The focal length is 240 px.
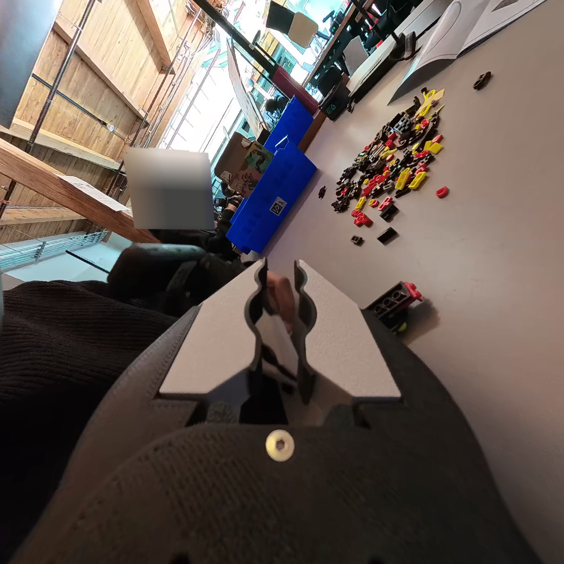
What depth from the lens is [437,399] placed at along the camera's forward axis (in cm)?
6.3

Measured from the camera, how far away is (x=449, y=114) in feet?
0.796

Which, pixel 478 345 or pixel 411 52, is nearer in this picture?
pixel 478 345

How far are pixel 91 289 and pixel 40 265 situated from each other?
4.730 m

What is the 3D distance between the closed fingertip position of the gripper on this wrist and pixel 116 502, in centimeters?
12.6

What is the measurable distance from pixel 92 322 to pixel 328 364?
313 millimetres

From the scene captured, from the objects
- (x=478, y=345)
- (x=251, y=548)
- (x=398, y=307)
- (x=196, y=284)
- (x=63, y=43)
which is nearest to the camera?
(x=251, y=548)

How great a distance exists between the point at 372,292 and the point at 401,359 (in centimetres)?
14.3

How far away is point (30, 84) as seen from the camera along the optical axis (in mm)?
2746

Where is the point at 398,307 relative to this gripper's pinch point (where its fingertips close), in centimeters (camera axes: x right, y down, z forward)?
(7.8, 3.1, 0.6)

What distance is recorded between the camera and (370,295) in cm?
20.9

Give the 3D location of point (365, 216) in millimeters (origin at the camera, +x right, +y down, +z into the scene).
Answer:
(98, -76, 277)

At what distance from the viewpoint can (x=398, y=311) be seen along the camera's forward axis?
16.0 centimetres

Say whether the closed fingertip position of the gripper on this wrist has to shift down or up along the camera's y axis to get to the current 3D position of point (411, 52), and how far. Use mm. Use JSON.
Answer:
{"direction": "up", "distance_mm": 377}

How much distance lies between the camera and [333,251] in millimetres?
306

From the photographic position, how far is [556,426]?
89 millimetres

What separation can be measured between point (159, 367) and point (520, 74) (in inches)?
12.66

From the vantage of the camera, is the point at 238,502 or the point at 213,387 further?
the point at 213,387

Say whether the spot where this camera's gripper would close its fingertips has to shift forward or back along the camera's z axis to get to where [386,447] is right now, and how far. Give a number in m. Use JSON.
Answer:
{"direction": "back", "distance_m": 0.103}

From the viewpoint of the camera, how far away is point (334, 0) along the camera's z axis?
361.9 cm

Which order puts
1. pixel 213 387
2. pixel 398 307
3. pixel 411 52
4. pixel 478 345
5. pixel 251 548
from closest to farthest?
pixel 251 548 → pixel 213 387 → pixel 478 345 → pixel 398 307 → pixel 411 52

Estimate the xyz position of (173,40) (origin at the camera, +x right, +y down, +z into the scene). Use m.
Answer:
(-2.129, -4.745, 4.653)

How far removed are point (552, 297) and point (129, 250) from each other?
0.251 metres

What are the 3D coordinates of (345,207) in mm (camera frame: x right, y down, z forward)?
(91, -106, 338)

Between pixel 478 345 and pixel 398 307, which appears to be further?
pixel 398 307

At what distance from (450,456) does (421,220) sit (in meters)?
0.193

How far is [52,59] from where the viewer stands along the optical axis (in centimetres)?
281.5
